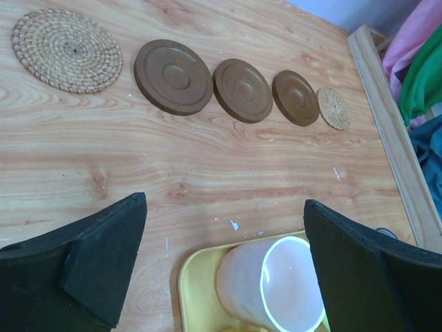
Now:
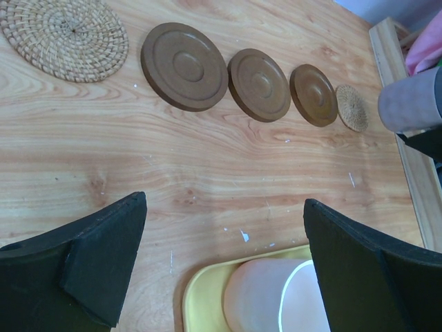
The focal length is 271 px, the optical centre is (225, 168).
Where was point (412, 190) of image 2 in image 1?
[398, 183]
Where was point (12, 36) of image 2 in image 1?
[23, 57]
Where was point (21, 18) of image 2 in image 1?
[30, 42]
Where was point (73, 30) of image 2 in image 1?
[74, 50]
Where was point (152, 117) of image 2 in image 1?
[146, 121]
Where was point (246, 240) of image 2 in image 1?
[236, 228]
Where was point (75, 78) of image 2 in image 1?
[77, 90]
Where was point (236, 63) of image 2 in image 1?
[220, 72]
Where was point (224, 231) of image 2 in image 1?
[214, 220]
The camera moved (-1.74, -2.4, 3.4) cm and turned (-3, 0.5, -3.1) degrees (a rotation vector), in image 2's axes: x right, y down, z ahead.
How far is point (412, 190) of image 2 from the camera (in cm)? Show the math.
Same point in image 1: (398, 183)
Lens distortion: small
Without the rotation = (398, 183) rotated by (3, -0.5, 3.1) degrees = (394, 178)
Parallax in x = 394 - 412 = -18 px
Pixels from centre = 394 - 225 = 169 px
Depth = (focal length * move right - pixels from centre * move ahead) / parallax = (271 * (-1.74) - 169 * 3.4) / (-18) = (-471.54 - 574.6) / (-18) = -1046.14 / (-18) = 58.1 cm
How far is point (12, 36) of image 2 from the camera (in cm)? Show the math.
Same point in image 1: (23, 57)
Lens distortion: small
Without the rotation = (23, 57) rotated by (3, -0.5, 3.1) degrees = (21, 28)
Parallax in x = 21 - 12 = 9 px, too small to triangulate
Depth by eye ~ 23.0 cm
